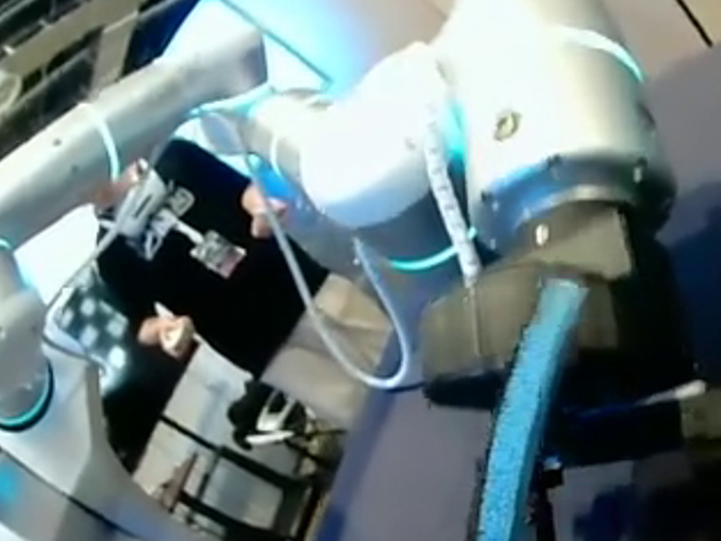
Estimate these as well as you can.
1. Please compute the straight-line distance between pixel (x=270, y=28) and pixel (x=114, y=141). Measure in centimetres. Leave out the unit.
155.4
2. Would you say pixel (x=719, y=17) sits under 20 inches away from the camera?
no
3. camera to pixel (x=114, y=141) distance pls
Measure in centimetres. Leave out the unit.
46.9
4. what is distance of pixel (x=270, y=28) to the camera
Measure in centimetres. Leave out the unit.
177.7
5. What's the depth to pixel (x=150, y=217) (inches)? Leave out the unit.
45.8
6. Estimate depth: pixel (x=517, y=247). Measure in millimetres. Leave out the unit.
196
